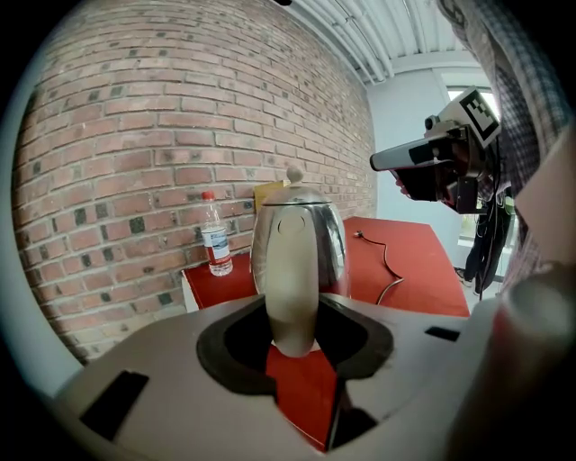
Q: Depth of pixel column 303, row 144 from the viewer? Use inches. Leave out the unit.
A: 24.1
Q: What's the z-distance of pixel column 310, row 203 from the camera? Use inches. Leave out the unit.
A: 5.2
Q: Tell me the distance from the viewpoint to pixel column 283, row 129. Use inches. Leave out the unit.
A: 20.5
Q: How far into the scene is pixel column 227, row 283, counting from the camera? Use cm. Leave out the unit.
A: 30.7
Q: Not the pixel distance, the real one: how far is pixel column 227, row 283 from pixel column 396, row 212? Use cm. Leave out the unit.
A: 208.4
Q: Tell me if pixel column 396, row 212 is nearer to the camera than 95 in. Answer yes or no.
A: Yes.
